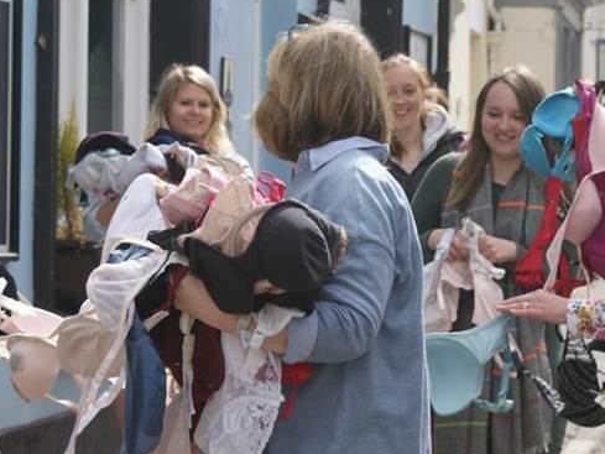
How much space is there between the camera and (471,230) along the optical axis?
587 cm

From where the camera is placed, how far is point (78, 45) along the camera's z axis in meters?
8.84

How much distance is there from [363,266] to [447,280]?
78.8 inches

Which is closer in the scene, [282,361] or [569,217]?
[282,361]

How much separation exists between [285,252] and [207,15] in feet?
19.5

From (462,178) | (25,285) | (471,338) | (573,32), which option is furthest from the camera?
(573,32)

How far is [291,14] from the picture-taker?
36.3ft

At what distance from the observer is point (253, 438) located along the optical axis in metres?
3.88

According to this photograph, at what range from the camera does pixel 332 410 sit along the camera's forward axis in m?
3.95

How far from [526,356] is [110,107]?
12.9ft

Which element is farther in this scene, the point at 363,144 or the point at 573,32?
the point at 573,32

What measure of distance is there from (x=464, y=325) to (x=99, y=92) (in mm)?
3767

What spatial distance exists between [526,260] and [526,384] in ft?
1.25

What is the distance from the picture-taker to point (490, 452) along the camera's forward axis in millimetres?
5872

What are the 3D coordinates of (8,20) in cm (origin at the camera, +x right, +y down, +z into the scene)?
(-114, -80, 745)

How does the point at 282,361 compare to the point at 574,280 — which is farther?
the point at 574,280

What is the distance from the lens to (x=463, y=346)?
5.09 meters

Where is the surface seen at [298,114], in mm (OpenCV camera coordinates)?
(-8, -238, 4078)

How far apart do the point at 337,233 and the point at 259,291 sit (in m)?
0.19

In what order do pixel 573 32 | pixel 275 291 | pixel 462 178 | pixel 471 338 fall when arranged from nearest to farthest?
pixel 275 291 < pixel 471 338 < pixel 462 178 < pixel 573 32

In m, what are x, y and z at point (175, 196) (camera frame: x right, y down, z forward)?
(-0.26, -0.06, 3.96)

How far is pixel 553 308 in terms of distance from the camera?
505cm

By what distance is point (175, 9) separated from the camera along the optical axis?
9442 millimetres
